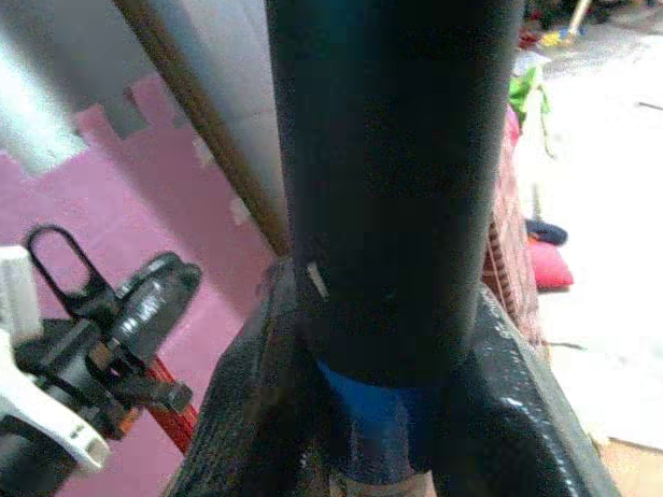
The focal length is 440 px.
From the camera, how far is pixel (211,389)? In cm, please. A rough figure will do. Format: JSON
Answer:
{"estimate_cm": 6}
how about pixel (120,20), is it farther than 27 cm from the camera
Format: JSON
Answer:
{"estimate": true}
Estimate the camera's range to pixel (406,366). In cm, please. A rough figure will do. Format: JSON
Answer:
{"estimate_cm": 6}
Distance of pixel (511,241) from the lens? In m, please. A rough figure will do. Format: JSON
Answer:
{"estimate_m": 0.60}
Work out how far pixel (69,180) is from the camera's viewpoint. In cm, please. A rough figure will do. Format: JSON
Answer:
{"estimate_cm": 48}
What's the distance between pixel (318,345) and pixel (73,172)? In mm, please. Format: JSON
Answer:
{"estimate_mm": 521}
